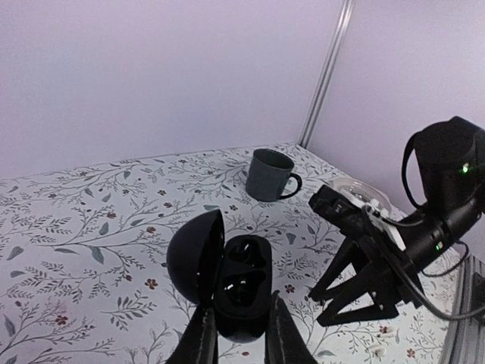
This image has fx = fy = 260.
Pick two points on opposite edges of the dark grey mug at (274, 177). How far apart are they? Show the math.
Actual span ≈ 11.0 cm
Edges: (269, 201), (281, 153)
Span in pixels = √((281 - 269)² + (201 - 153)²) = 49 px
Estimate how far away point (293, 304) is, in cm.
33.2
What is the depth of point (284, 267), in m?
0.394
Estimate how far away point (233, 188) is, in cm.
56.5
